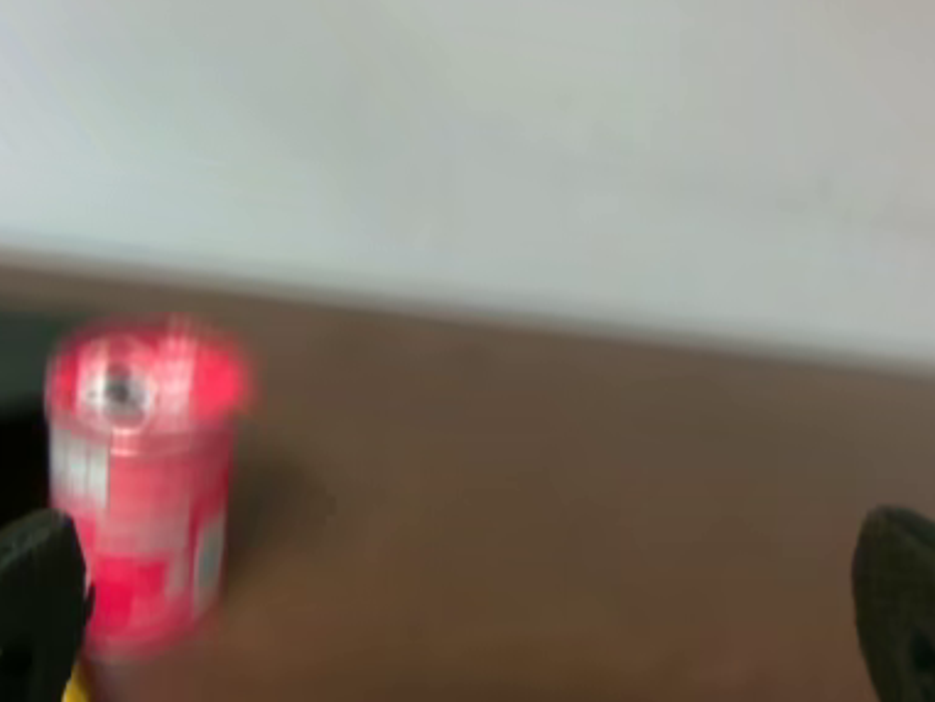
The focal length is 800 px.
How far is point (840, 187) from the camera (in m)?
0.633
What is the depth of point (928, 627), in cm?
8.1
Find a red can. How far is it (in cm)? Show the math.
Location: (146, 393)
Opposite edges: (52, 486), (227, 486)
Apparent size = 227 - 52 = 175 px
Physical size ≈ 6.2 cm
Distance = focal length × physical size / apparent size = 800 × 6.2 / 175 = 28.3 cm
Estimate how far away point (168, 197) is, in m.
0.607
